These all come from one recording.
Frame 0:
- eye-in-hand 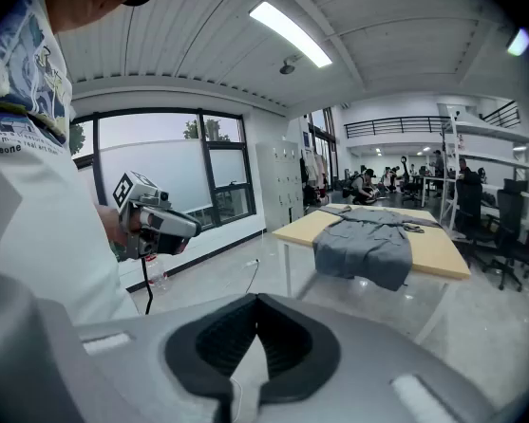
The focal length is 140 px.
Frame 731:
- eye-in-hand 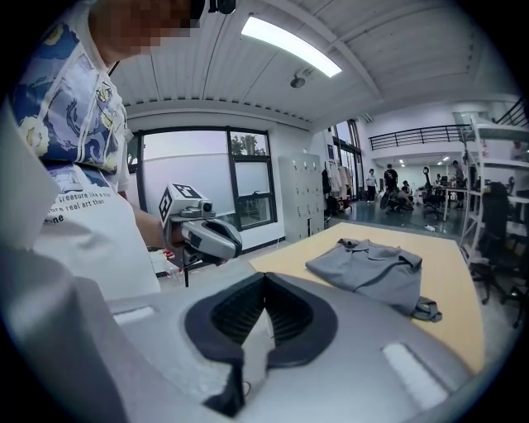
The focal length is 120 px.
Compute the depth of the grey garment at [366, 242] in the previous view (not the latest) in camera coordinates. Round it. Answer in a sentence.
The grey garment at [366, 242] in the previous view (not the latest) sits about 2 ft away.
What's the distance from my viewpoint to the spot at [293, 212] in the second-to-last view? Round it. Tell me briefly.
Somewhere near 10 ft.
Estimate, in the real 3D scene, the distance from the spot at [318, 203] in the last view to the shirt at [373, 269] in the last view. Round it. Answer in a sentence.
It's about 8 ft.
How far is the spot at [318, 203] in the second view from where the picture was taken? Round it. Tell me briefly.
Somewhere near 9 ft.
